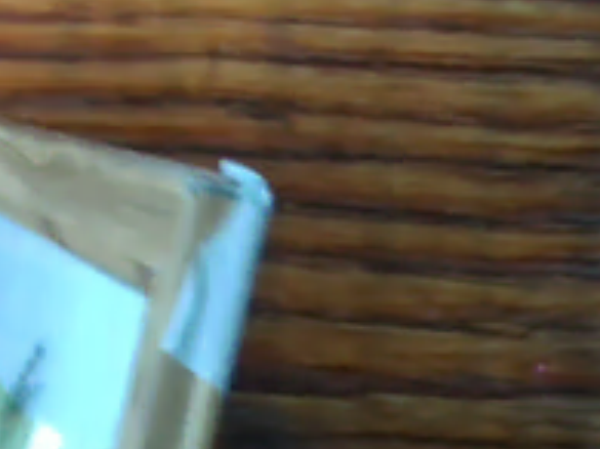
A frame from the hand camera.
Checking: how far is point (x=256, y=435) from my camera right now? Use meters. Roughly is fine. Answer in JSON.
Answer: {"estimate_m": 0.53}
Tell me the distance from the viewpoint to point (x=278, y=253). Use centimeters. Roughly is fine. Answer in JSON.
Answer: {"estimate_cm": 53}
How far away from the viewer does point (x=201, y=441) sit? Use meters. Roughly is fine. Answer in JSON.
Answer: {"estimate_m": 0.28}
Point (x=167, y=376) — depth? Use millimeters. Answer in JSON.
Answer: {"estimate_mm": 271}
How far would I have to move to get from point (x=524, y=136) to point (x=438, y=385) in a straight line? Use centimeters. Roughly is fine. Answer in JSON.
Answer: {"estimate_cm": 10}
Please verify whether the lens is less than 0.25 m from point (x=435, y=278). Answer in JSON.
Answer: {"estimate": false}
